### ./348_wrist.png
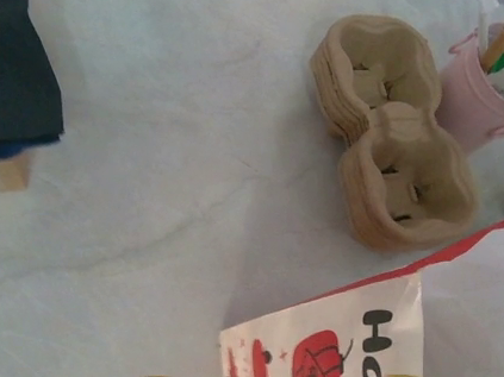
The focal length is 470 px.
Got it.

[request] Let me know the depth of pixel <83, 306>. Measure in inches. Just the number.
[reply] 14.1
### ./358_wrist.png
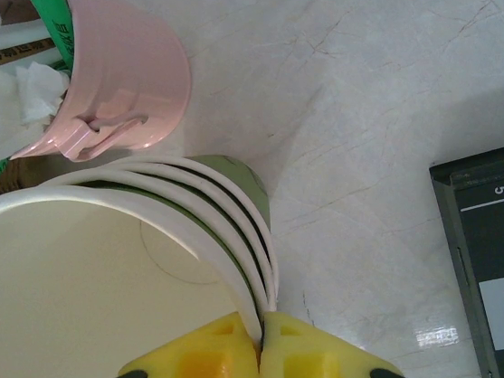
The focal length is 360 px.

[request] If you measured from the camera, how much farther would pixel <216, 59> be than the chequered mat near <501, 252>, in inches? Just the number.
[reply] 2.2
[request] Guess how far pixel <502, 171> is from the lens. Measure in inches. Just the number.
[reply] 6.8
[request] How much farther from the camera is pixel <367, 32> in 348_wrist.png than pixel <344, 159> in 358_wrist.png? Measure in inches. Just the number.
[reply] 8.0
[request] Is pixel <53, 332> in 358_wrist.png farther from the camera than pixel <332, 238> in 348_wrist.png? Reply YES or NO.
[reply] NO
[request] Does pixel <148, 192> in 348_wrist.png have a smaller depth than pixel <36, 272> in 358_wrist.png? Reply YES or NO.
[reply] NO
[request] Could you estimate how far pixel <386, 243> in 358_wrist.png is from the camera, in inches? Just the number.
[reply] 9.1
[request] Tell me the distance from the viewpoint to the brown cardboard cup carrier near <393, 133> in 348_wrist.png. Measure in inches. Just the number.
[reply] 15.5
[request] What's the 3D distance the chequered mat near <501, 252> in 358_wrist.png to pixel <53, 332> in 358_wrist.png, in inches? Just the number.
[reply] 8.0
